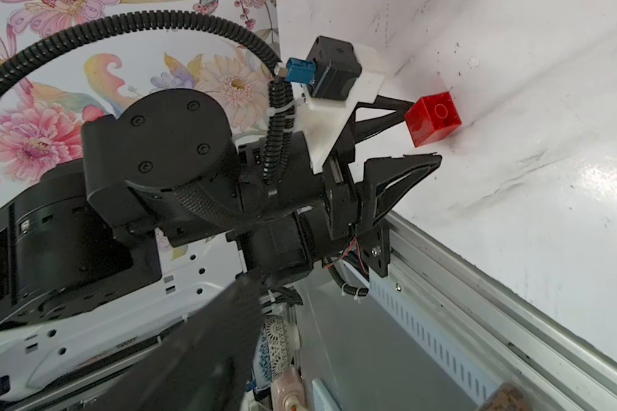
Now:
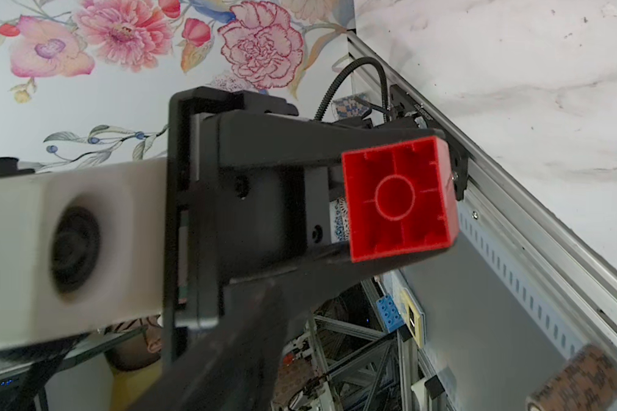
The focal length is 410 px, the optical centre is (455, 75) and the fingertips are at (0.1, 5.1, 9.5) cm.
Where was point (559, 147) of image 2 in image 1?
[456, 188]
